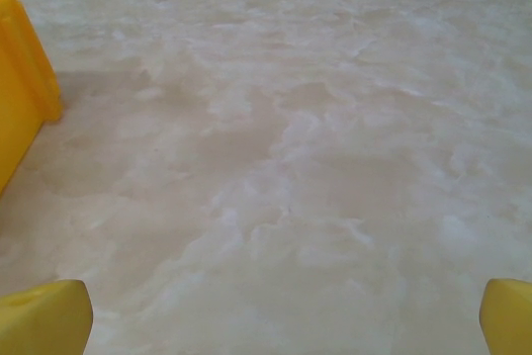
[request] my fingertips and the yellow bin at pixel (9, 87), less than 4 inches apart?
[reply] no
